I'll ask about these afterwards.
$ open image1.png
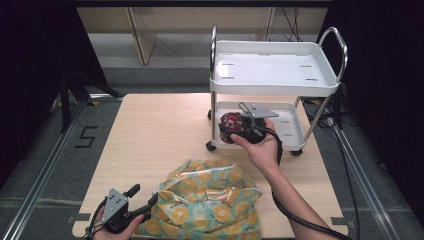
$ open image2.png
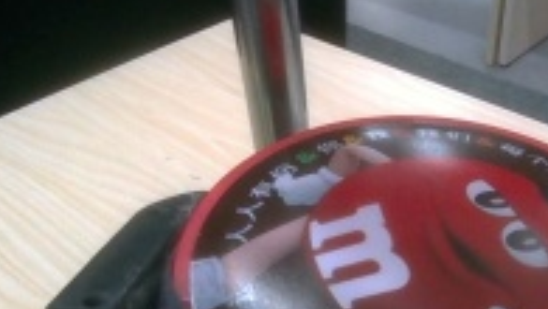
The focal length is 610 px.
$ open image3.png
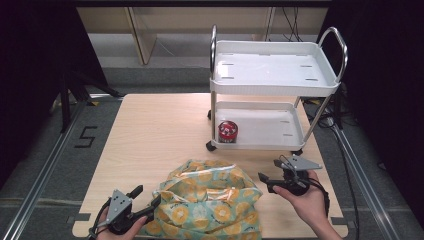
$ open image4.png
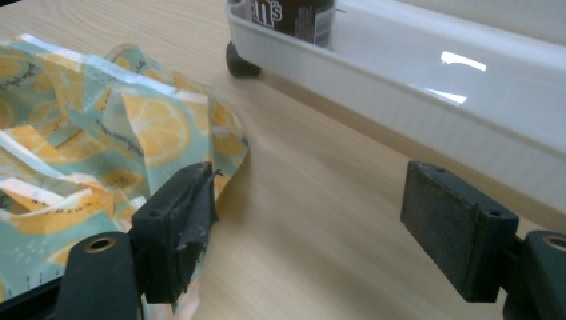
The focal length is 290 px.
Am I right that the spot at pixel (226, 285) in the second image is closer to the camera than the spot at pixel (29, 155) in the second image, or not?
Yes.
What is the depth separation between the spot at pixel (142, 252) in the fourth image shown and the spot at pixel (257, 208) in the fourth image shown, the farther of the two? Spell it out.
Fourteen centimetres.
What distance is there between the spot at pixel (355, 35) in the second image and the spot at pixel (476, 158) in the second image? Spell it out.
Two hundred two centimetres.
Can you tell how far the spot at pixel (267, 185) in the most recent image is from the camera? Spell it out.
Twenty-two centimetres.
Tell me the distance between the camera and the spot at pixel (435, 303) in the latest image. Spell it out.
Sixteen centimetres.
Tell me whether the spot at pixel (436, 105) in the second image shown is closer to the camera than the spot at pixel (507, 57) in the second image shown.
Yes.
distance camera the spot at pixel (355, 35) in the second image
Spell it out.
Two hundred six centimetres.
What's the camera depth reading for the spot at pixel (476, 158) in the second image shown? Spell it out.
Nine centimetres.
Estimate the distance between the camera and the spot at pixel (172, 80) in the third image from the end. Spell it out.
Fifty-four centimetres.
